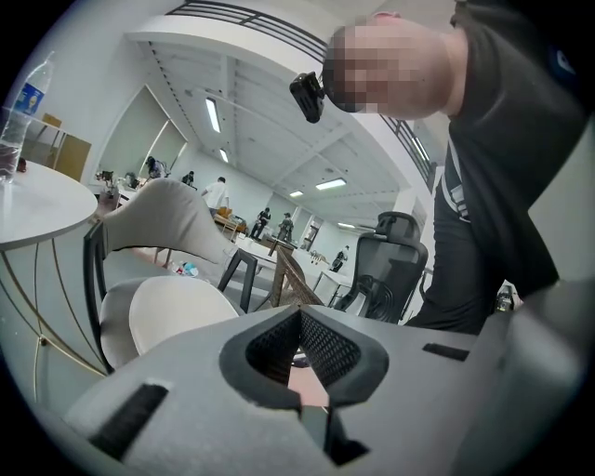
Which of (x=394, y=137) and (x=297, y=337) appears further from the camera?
(x=394, y=137)

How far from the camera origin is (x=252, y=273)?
50.4cm

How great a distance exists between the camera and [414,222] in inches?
24.11

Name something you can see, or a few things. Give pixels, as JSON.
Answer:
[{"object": "cushion", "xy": [178, 311]}]

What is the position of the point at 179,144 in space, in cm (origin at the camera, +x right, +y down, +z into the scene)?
(-444.0, -353.8, 377.6)

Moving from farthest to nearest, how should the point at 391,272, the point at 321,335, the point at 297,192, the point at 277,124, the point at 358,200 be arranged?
the point at 297,192 → the point at 358,200 → the point at 277,124 → the point at 391,272 → the point at 321,335

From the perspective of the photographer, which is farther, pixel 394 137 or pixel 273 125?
pixel 273 125

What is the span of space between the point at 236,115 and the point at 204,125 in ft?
5.871

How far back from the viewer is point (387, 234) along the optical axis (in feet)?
2.227

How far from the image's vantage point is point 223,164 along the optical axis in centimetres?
484.8

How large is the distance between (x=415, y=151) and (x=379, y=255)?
3041mm

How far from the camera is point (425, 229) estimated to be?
227.7 cm

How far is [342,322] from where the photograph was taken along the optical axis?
0.077 meters

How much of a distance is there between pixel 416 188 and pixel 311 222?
331.9 centimetres

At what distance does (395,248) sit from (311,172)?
11.823 feet

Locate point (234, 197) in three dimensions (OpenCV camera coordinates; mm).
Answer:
(-2397, -1548, 4996)

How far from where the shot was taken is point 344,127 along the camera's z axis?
1.747 m

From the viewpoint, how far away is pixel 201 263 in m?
1.998
